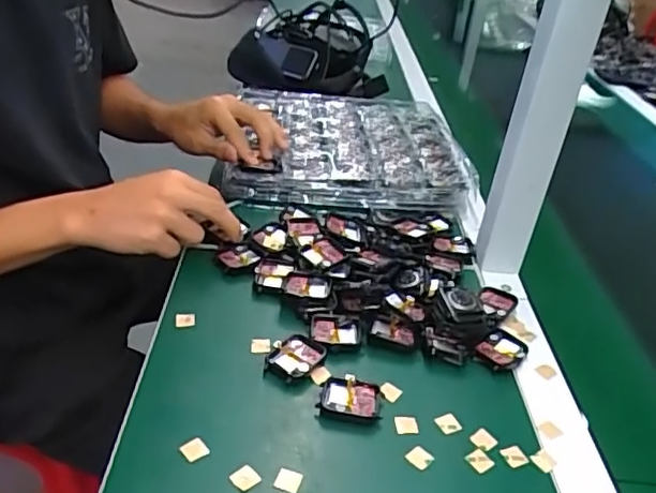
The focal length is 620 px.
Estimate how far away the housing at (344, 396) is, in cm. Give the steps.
Edge pixels: (315, 405), (380, 405)
Physical size ≈ 4.9 cm
Size in pixels = 380 - 315 = 65 px
Distance from the camera = focal length * physical size / size in pixels = 620 * 4.9 / 65 = 46.7 cm
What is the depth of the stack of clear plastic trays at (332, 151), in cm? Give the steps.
Edge pixels: (223, 165), (471, 184)
Physical size ≈ 32.3 cm
Size in pixels = sqrt((471 - 223)^2 + (184 - 165)^2) = 249 px
Distance from the camera = focal length * physical size / size in pixels = 620 * 32.3 / 249 = 80.4 cm
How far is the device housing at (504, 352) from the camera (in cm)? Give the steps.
Edge pixels: (483, 339), (520, 364)
Physical size ≈ 3.8 cm
Size in pixels = sqrt((520 - 483)^2 + (364 - 339)^2) = 45 px
Distance from the camera = focal length * physical size / size in pixels = 620 * 3.8 / 45 = 52.4 cm
